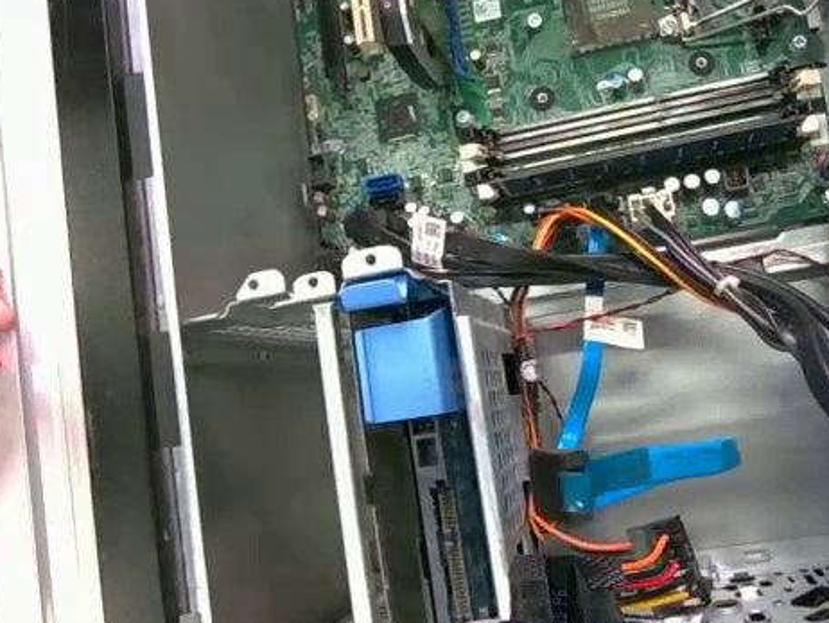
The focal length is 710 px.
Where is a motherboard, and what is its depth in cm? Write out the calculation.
Location: (526, 43)
Endpoints: (300, 63), (818, 47)
Size in the image = √((818 − 300)² + (63 − 47)²) = 518 px
True size ≈ 25.3 cm
Distance = focal length × true size / size in the image = 710 × 25.3 / 518 = 34.7 cm
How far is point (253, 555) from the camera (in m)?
0.25
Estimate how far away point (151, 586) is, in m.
0.18
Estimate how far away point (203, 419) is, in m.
0.24
